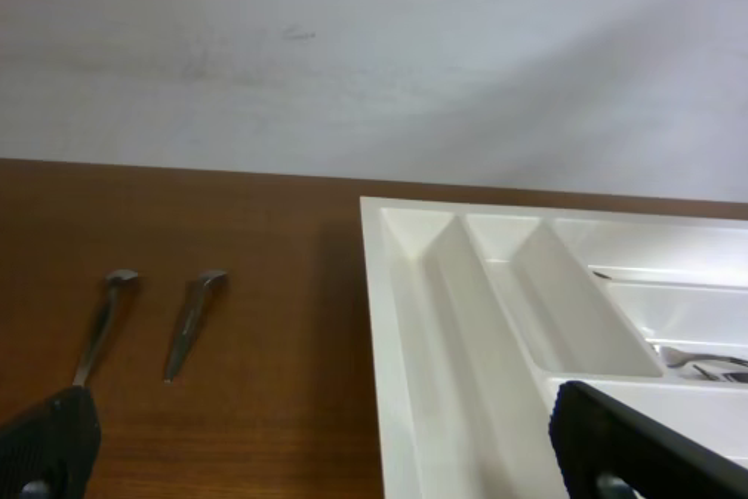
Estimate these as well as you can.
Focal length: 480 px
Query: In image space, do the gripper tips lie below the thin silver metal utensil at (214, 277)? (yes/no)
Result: yes
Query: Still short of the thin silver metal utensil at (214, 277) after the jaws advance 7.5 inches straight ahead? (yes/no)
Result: yes
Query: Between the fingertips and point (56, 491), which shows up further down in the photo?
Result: point (56, 491)
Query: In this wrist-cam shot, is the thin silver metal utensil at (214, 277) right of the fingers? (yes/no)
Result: no
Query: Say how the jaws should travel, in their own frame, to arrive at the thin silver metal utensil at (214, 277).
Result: 3.9 inches left, 5.6 inches down, 11.4 inches forward
